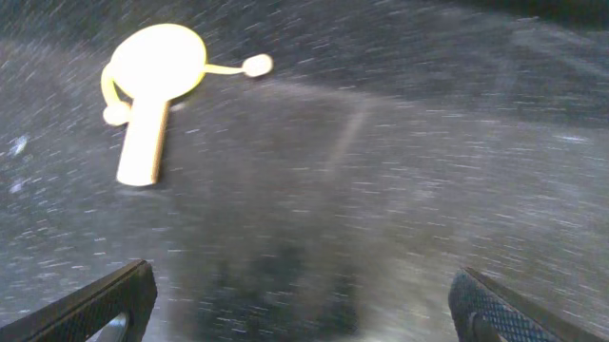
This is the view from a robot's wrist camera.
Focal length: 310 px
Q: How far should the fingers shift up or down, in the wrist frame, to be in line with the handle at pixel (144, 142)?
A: up by 1.2 centimetres
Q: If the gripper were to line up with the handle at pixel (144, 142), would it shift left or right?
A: left
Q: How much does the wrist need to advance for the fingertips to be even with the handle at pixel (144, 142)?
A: approximately 7.5 centimetres
